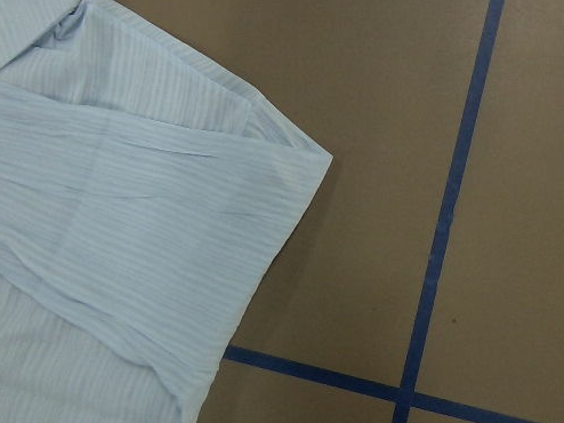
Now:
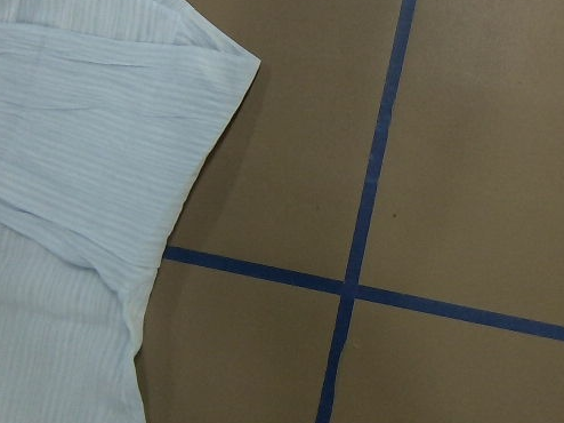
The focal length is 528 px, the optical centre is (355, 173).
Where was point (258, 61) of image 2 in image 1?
[330, 157]
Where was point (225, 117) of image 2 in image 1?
[295, 215]
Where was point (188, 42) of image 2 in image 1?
[258, 133]
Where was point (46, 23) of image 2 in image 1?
[111, 105]
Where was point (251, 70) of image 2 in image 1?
[323, 167]
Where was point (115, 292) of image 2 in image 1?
[175, 396]
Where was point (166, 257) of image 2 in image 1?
[225, 358]
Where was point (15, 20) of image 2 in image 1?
[79, 101]
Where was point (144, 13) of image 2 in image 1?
[213, 100]
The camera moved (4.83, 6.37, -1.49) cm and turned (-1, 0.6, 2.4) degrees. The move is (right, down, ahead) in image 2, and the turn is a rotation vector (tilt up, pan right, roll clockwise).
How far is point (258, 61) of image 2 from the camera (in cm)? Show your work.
Match in image 1: (330, 157)
Lens distortion: small
Corrected for the turn = (330, 157) rotated by (1, -0.6, -2.4) degrees = (324, 149)
Shift in y = 149 - 61 = 88 px
Pixels from centre = 149 - 173 = -24 px
Depth = (focal length * move down - pixels from centre * move ahead) / shift = (528 * 6.37 - (-24) * (-1.49)) / 88 = (3363.36 - 35.76) / 88 = 3327.6 / 88 = 37.8 cm
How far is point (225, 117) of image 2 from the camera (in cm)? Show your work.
Match in image 1: (295, 215)
Lens distortion: small
Corrected for the turn = (295, 215) rotated by (1, -0.6, -2.4) degrees = (291, 208)
Shift in y = 208 - 117 = 91 px
Pixels from centre = 208 - 173 = 35 px
Depth = (focal length * move down - pixels from centre * move ahead) / shift = (528 * 6.37 - 35 * (-1.49)) / 91 = (3363.36 - (-52.15)) / 91 = 3415.51 / 91 = 37.5 cm
